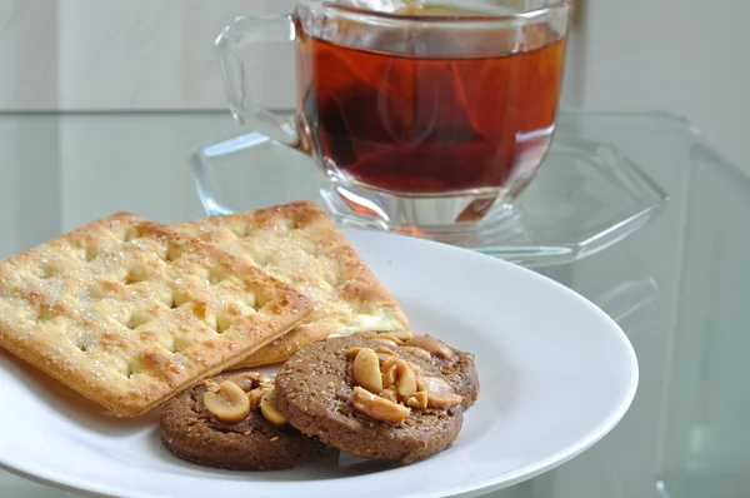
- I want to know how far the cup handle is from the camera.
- about 52.6 cm
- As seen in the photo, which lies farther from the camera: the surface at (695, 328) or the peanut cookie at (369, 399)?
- the surface at (695, 328)
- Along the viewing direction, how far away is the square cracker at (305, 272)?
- about 44.6 cm
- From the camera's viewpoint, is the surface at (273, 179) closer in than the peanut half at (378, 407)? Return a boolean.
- false
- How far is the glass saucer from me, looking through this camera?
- about 51.4 cm
